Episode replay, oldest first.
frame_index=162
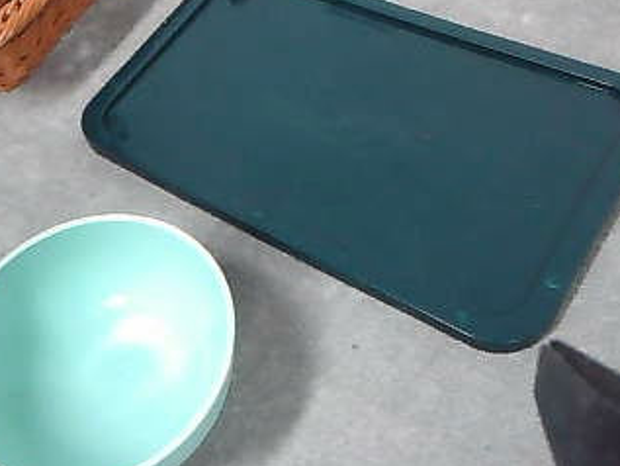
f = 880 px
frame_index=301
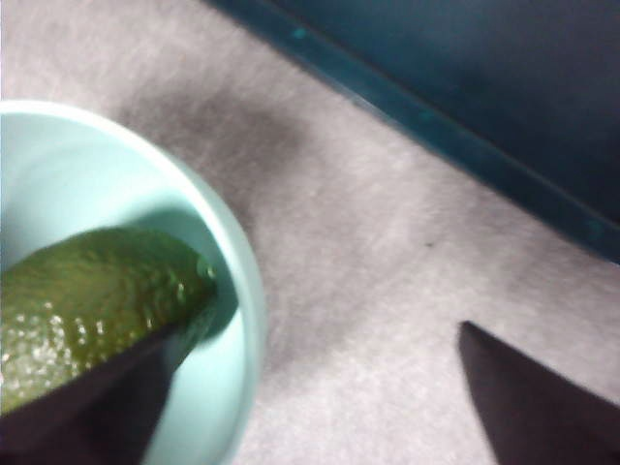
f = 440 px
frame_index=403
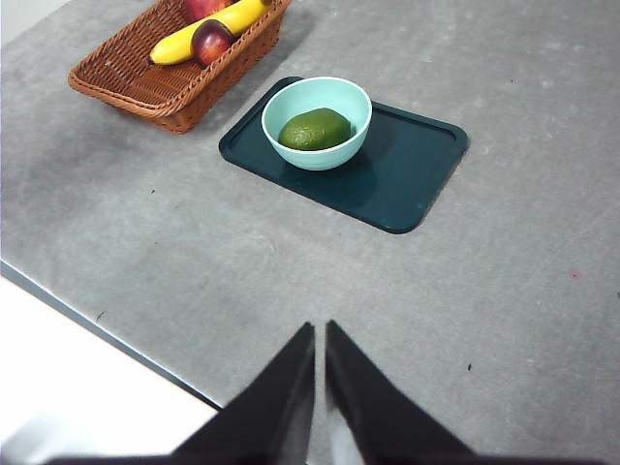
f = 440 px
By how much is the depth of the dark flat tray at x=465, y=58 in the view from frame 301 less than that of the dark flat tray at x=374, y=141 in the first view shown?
31.4 cm.
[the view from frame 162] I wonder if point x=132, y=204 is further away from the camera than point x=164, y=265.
Yep.
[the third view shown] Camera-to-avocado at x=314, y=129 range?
Roughly 46.8 cm.
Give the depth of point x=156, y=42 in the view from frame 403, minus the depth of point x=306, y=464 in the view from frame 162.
27.5 cm.
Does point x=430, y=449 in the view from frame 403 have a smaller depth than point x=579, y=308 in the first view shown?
Yep.
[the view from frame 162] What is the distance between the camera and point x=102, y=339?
Roughly 40.6 cm.
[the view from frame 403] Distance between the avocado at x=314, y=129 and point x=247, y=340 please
Roughly 22.9 cm.
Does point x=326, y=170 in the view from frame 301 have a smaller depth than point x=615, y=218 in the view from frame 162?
Yep.
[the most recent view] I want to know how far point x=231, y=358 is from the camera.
Roughly 39.1 cm.
